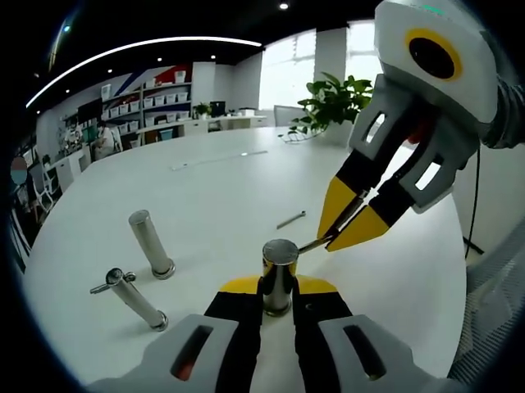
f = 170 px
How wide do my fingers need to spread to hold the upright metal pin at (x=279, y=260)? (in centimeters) 1.8cm.
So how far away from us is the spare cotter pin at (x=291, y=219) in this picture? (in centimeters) 22.3cm.
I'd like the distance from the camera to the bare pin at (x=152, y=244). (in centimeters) 11.3cm.
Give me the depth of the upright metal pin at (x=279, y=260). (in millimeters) 87mm.
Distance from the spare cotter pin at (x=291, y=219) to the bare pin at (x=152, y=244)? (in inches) 6.5in.
